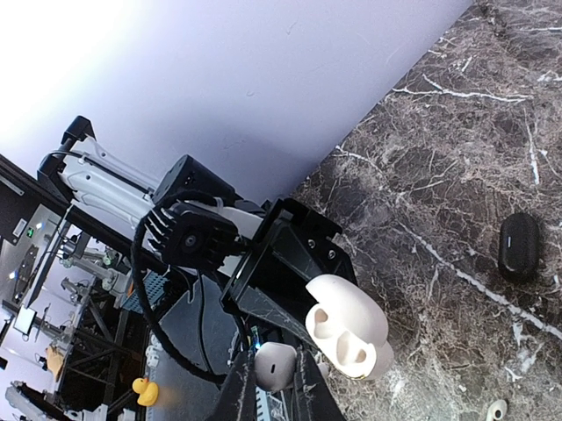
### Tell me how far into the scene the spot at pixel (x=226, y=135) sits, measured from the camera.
0.575 m

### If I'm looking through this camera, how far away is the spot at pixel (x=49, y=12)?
0.377 m

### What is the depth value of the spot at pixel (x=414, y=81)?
0.475 m

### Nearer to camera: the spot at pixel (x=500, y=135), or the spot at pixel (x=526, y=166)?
the spot at pixel (x=526, y=166)

